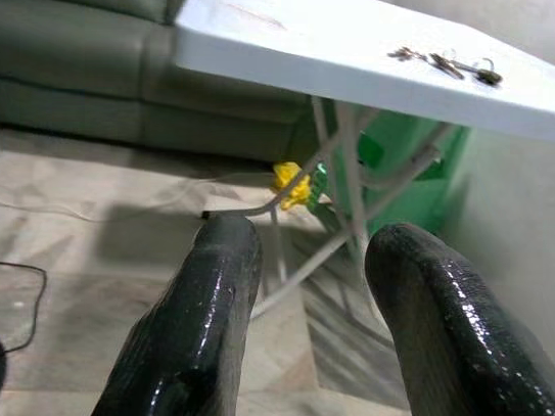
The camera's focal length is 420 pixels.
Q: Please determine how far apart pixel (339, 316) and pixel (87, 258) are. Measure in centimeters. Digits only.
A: 68.0
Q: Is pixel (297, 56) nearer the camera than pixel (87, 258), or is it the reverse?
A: pixel (297, 56)
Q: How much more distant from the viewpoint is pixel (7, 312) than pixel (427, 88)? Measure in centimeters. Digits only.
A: 43.9
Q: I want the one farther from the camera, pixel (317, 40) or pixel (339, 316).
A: pixel (339, 316)
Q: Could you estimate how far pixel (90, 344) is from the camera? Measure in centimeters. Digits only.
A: 90.2
